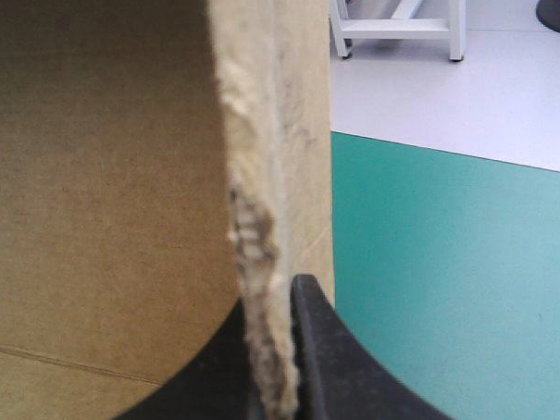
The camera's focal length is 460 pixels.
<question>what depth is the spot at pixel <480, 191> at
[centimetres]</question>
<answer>63.9cm.</answer>
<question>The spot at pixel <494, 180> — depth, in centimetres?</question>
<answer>64.4cm.</answer>
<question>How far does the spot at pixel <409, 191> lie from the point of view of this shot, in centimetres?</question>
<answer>67.2cm.</answer>
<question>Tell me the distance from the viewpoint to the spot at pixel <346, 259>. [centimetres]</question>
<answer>62.5cm.</answer>
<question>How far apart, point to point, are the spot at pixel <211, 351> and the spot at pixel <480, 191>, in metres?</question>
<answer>0.629m.</answer>
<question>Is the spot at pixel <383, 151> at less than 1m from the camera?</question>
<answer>Yes.</answer>
